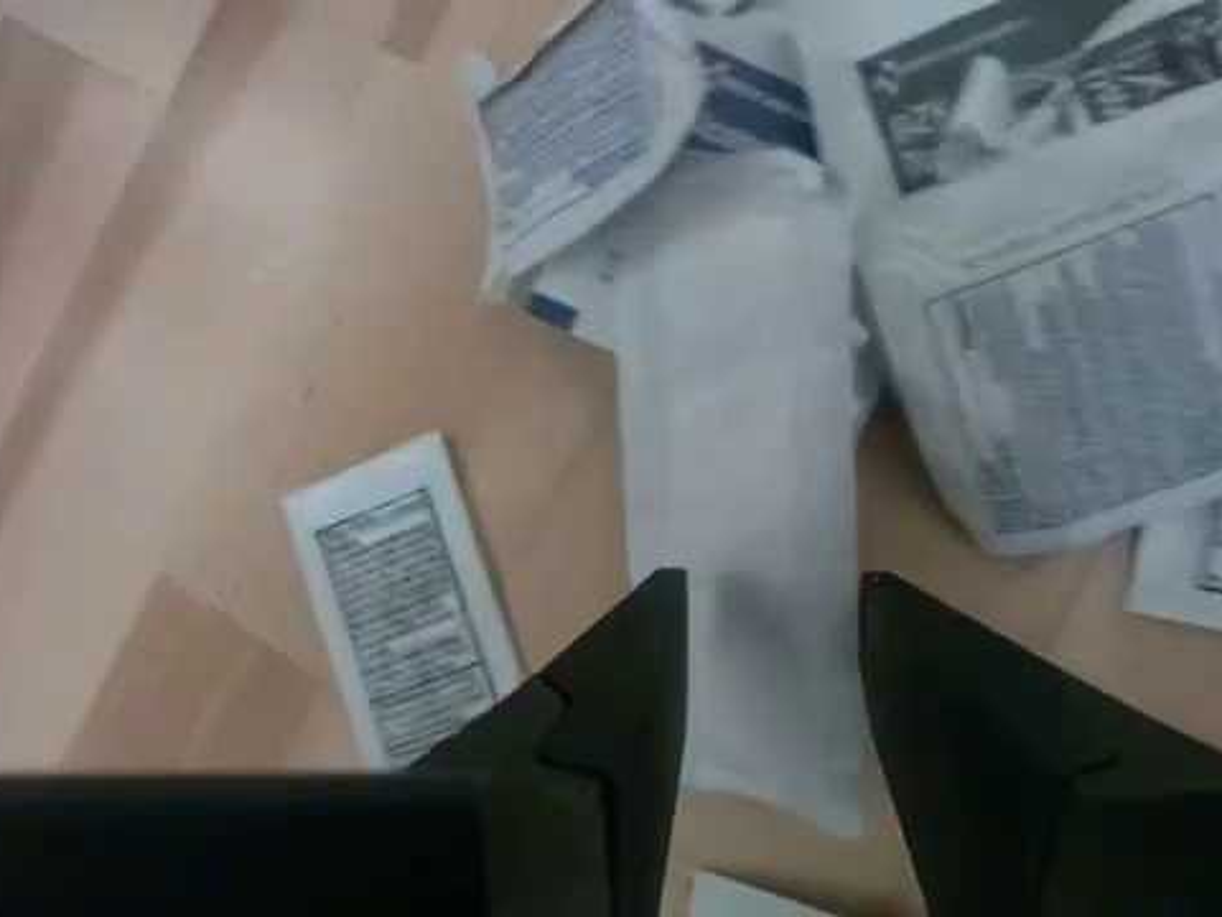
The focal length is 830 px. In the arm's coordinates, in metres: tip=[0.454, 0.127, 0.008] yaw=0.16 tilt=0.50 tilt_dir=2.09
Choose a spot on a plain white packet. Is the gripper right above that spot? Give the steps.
Plain white packet: pixel (737, 329)
Going straight down, the gripper lands at: (782, 599)
Offset right in the image ≈ -0.005 m
Offset up in the image ≈ 0.036 m
Image right, in the arm's axes = (cos(yaw), sin(yaw)) = (cos(0.16), sin(0.16)) = (0.987, 0.159)
Image up, in the arm's axes = (-sin(yaw), cos(yaw)) = (-0.159, 0.987)
Move = offset right × image right + offset up × image up = -0.005 × (0.987, 0.159) + 0.036 × (-0.159, 0.987) = (-0.011, 0.035) m
New position = tip + move = (0.454, 0.127) + (-0.011, 0.035) = (0.443, 0.162) m
Distance to move = √((-0.011)² + 0.035²) = 0.037 m
Lined up (within 0.02 m)? 0.037 ≥ 0.02, so no
